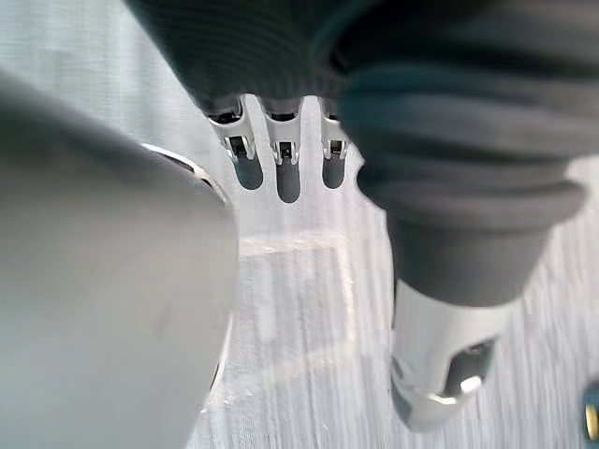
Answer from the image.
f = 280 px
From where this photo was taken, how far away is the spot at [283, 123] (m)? About 0.169 meters from the camera.
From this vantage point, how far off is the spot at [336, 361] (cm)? About 60.6 centimeters.
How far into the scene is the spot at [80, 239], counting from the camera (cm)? It's about 11.2 centimeters away.
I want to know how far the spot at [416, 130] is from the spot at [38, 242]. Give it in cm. Roughly 11.9 centimeters in a straight line.
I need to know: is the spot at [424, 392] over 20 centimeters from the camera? no
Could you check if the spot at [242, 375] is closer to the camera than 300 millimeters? no
